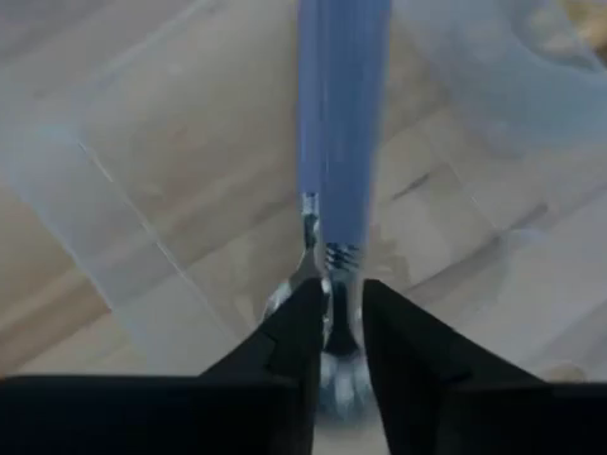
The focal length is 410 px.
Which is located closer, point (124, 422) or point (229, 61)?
point (124, 422)

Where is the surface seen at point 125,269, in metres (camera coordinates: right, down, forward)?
(-0.071, 0.017, 0.165)

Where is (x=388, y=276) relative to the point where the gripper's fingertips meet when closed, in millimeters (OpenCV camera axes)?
(23, 0, 61)

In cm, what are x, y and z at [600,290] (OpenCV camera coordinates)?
(13.0, 2.7, 17.5)

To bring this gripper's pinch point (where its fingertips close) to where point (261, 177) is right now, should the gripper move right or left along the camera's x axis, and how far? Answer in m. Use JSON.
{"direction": "left", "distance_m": 0.029}

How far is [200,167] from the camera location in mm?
166

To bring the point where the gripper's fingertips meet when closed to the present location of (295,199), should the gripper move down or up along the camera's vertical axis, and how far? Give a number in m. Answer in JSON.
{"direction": "up", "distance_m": 0.032}

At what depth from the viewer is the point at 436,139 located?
0.170m

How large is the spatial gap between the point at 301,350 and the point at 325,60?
0.416 ft

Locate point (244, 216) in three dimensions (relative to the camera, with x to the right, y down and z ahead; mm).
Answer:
(-24, -4, 167)

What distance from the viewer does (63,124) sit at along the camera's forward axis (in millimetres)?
164

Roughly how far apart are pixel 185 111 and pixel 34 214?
72 mm

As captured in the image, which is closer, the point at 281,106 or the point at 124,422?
the point at 124,422

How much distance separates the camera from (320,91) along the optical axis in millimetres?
161

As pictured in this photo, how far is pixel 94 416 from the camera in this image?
3.5 cm

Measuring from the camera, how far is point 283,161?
0.167m

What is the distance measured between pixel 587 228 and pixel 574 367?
0.061 meters

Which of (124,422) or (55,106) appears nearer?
(124,422)

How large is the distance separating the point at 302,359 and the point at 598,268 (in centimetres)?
17.1

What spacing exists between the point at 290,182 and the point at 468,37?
0.097m

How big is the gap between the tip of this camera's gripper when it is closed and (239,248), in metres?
0.070

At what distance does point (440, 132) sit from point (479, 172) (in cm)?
2.4

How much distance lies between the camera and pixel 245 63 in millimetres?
167

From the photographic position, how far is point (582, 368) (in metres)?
0.175

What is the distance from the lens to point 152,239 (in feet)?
0.543
